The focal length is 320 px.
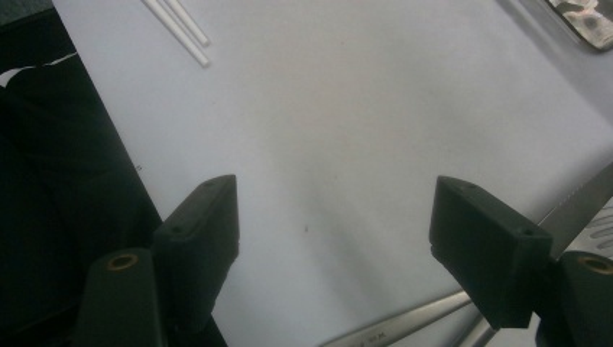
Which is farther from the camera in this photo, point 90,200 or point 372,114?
point 90,200

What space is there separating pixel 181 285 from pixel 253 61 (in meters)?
0.15

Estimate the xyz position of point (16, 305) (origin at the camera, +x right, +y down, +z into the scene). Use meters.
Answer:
(-0.156, 0.072, 0.169)

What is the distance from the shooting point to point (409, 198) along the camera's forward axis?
0.17 meters

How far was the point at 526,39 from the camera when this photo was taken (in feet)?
0.63

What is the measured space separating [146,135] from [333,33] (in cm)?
12.5

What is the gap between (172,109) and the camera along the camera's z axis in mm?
180

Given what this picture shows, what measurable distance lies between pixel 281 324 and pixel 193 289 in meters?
0.10

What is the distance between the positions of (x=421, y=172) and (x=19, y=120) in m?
0.27

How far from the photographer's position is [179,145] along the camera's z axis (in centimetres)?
17.5

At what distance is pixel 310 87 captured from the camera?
0.604ft

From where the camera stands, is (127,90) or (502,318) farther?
(127,90)

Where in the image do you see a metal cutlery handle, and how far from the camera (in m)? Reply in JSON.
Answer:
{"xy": [391, 328], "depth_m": 0.153}

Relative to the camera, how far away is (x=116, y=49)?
18.8 cm

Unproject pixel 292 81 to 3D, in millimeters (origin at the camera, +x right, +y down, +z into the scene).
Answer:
(-8, -54, 185)

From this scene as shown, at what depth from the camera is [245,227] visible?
0.17 m

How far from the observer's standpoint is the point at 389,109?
0.18 metres

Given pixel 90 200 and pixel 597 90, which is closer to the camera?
pixel 597 90
